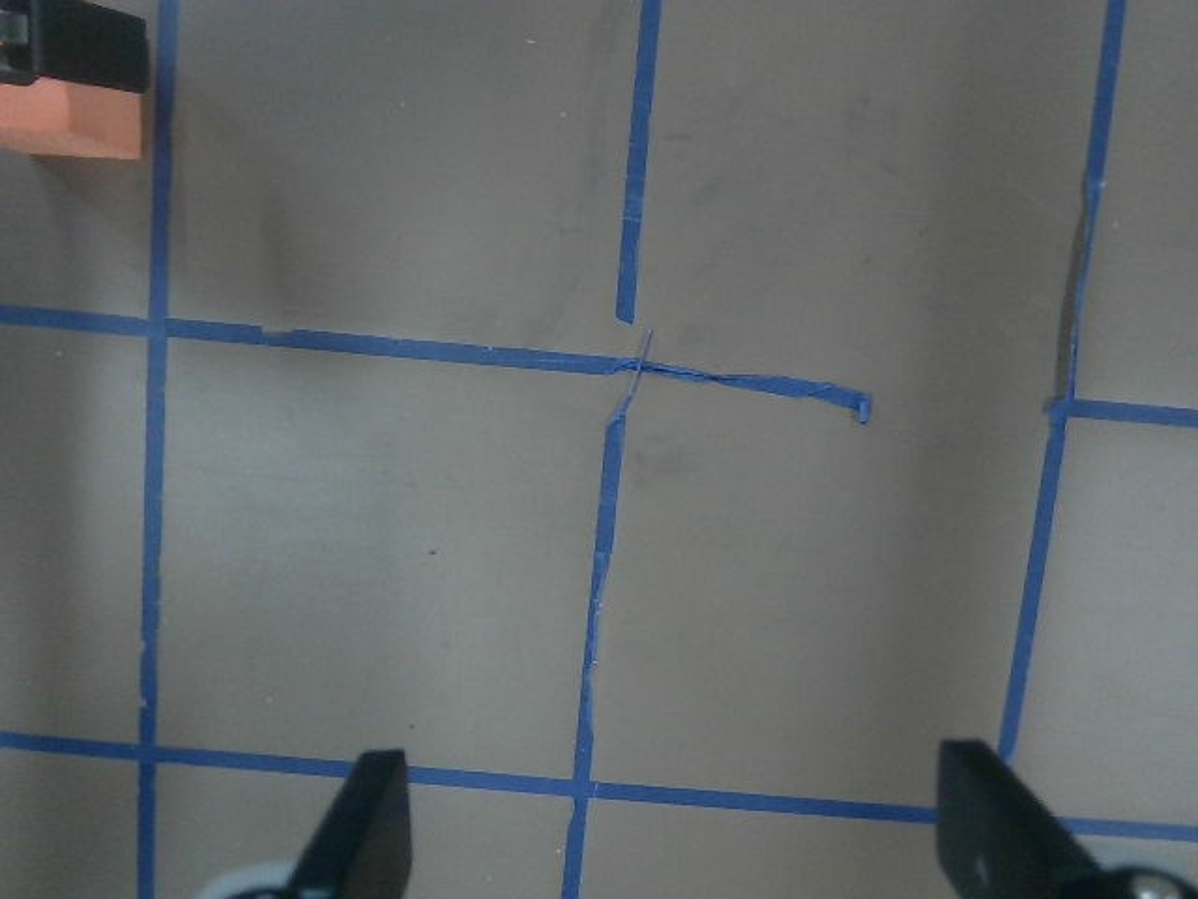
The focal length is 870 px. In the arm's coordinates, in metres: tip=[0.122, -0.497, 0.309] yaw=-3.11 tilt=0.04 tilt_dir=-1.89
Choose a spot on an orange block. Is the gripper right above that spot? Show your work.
Orange block: pixel (51, 117)
Going straight down, the gripper lands at: (622, 523)
Gap right in the image ≈ -0.251 m
Gap up in the image ≈ 0.198 m
Image right, in the arm's axes = (cos(yaw), sin(yaw)) = (cos(-3.11), sin(-3.11)) = (-1.000, -0.032)
Image up, in the arm's axes = (-sin(yaw), cos(yaw)) = (0.032, -1.000)
Move = gap right × image right + gap up × image up = -0.251 × (-1.000, -0.032) + 0.198 × (0.032, -1.000) = (0.257, -0.190) m
Target = tip + move = (0.122, -0.497) + (0.257, -0.190) = (0.379, -0.687) m
Length of the move = √(0.257² + (-0.190)²) = 0.320 m
Lined up (within 0.02 m)? 0.320 ≥ 0.02, so no
